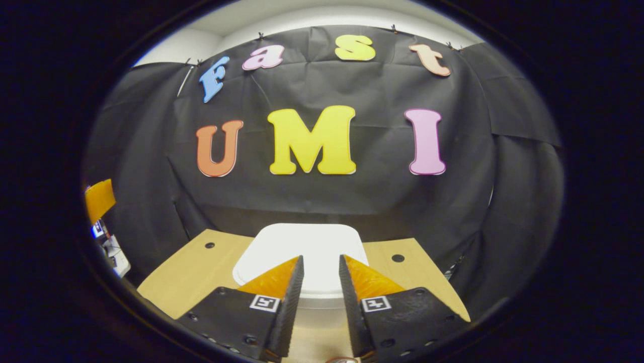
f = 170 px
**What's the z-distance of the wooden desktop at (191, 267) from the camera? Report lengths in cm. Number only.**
44.4

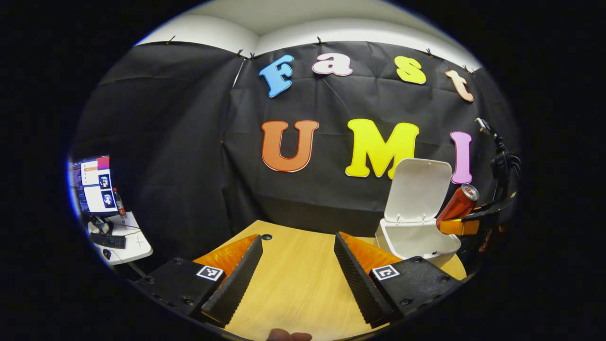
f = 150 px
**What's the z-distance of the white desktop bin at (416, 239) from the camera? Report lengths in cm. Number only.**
31.4

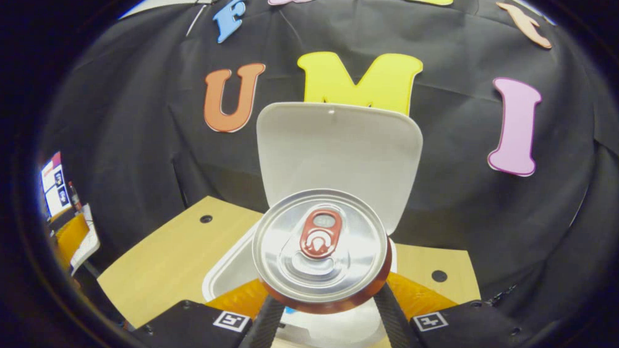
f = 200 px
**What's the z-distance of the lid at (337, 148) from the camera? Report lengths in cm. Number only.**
20.7

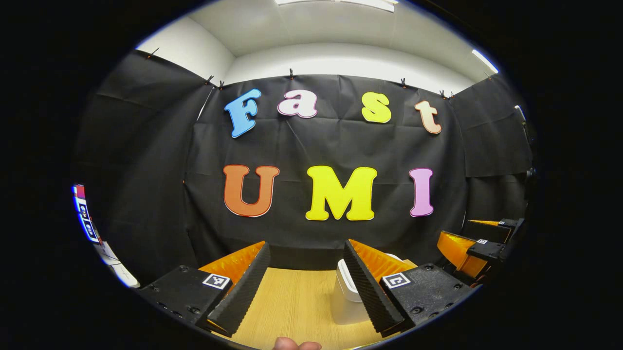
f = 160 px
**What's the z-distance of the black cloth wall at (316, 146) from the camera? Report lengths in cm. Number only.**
78.1

